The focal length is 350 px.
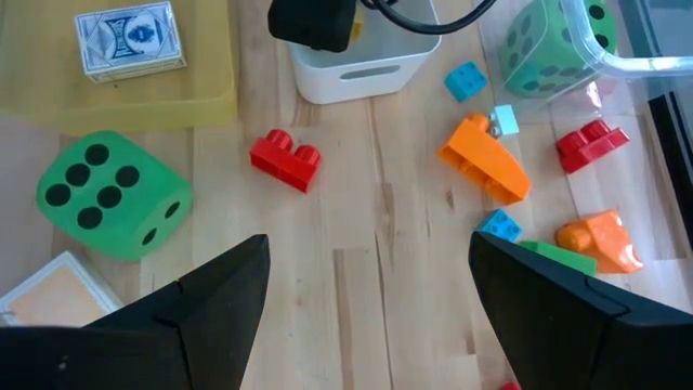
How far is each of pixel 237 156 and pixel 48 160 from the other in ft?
0.576

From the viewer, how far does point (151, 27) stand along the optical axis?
35.0 centimetres

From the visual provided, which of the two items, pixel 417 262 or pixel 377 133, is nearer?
pixel 417 262

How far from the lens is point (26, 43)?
1.048ft

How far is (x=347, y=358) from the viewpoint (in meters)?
0.324

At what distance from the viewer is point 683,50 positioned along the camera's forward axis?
0.379 meters

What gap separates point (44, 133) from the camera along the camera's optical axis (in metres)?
0.336

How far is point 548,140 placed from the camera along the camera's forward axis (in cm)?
40.1

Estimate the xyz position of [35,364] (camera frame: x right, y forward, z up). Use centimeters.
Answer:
(-3.2, 3.6, -1.8)

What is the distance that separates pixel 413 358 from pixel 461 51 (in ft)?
1.119

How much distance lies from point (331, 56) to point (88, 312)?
33.3 centimetres

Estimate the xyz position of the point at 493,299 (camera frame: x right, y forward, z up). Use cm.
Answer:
(4.0, 9.4, -2.8)

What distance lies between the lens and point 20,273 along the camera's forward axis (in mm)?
306

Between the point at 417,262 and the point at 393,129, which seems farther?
the point at 393,129

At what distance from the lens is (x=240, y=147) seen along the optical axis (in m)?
0.356

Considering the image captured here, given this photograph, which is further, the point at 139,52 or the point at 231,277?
the point at 139,52

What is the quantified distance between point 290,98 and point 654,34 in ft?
1.446
